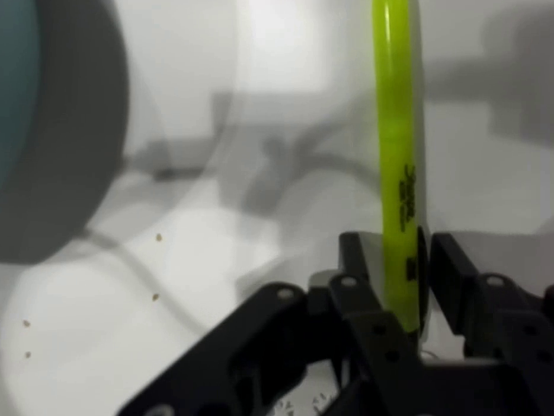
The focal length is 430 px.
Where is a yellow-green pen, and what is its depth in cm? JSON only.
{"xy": [403, 269], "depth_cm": 16.7}
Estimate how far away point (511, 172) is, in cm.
16.6
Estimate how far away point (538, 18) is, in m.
0.15
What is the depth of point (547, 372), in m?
0.08
